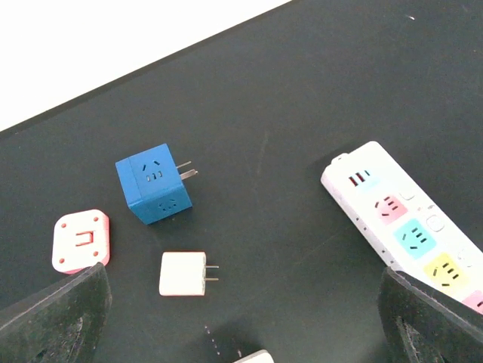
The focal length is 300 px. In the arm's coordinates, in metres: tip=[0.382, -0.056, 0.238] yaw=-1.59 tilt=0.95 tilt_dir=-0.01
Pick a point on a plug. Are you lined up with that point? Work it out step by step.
Plug: pixel (152, 179)
Where the gripper would land if lowered straight down: (249, 326)
Gap right in the image ~ -0.099 m
Gap up in the image ~ 0.131 m
Image right, in the arm's axes = (cos(yaw), sin(yaw)) = (cos(-1.59), sin(-1.59)) = (-0.019, -1.000)
Image up, in the arm's axes = (-sin(yaw), cos(yaw)) = (1.000, -0.019)
Move = gap right * image right + gap up * image up = -0.099 * (-0.019, -1.000) + 0.131 * (1.000, -0.019) = (0.133, 0.097) m
Target = tip + move = (0.382, -0.056) + (0.133, 0.097) = (0.515, 0.041) m
Distance to move = sqrt(0.133**2 + 0.097**2) = 0.165 m
Lined up (within 0.02 m)? 0.165 >= 0.02, so no
